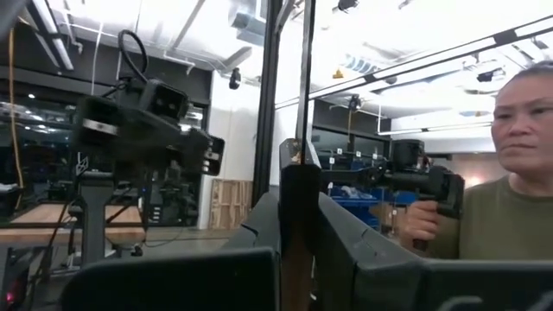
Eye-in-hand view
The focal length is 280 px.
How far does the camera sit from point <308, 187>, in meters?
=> 0.09 metres, roughly.
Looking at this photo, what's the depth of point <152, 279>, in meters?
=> I'd estimate 0.04 metres.
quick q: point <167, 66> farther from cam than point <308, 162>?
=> yes
